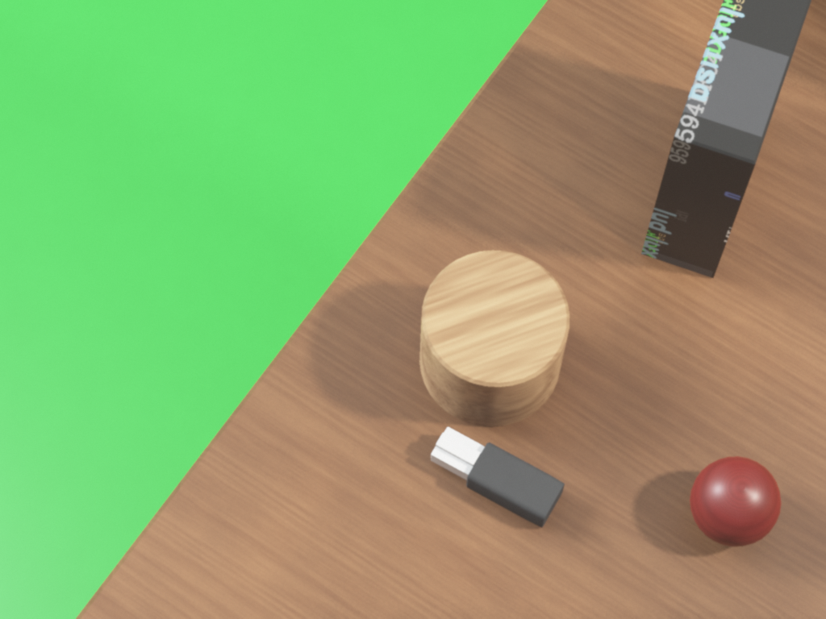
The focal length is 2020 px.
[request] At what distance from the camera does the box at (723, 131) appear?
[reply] 65.4 centimetres.
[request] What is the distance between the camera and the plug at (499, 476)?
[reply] 69.0 centimetres.
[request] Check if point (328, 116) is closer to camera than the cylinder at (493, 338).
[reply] No.
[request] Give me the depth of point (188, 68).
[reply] 182.4 centimetres.
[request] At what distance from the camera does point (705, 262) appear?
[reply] 72.4 centimetres.
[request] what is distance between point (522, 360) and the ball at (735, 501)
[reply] 8.4 centimetres.
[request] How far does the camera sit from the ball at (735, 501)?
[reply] 66.9 centimetres.
